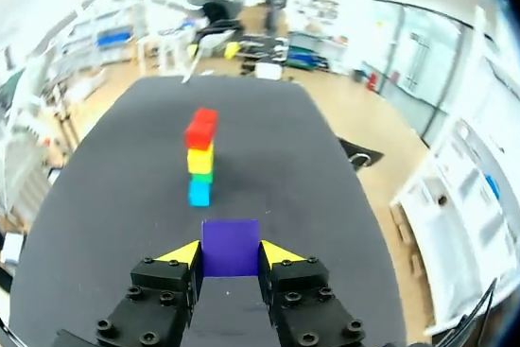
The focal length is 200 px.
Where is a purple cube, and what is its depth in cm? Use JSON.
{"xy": [230, 247], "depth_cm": 11.1}
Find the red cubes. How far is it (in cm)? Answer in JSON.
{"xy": [200, 130], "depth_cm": 26.1}
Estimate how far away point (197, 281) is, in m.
0.095
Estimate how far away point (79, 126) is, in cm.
191.9
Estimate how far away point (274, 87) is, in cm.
69.9
